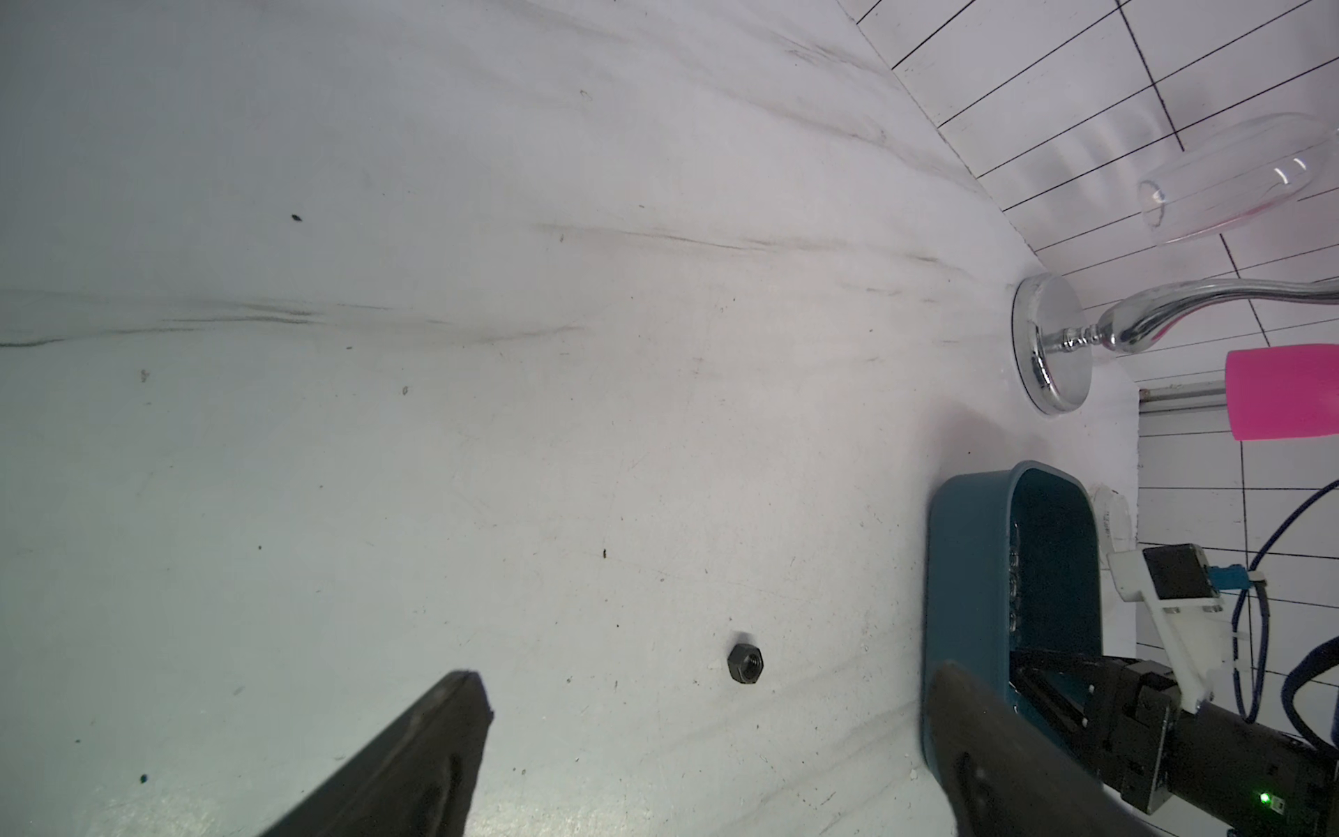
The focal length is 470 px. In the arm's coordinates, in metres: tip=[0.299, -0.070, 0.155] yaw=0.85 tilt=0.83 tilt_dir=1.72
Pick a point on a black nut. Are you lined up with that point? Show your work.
Black nut: at (746, 658)
Where the gripper would land if lowered straight down: (505, 577)
Offset right in the picture ≈ 0.135 m
Offset up in the picture ≈ -0.055 m
Picture right, in the arm's axes = (cos(yaw), sin(yaw)) = (cos(0.85), sin(0.85)) = (0.660, 0.751)
Picture up, in the arm's axes = (-sin(yaw), cos(yaw)) = (-0.751, 0.660)
Move = offset right × picture right + offset up × picture up = 0.135 × (0.660, 0.751) + (-0.055) × (-0.751, 0.660) = (0.130, 0.065) m
Target = tip + move = (0.299, -0.070) + (0.130, 0.065) = (0.429, -0.005) m
Length of the move = √(0.130² + 0.065²) = 0.145 m
Lined up (within 0.02 m)? 0.145 ≥ 0.02, so no
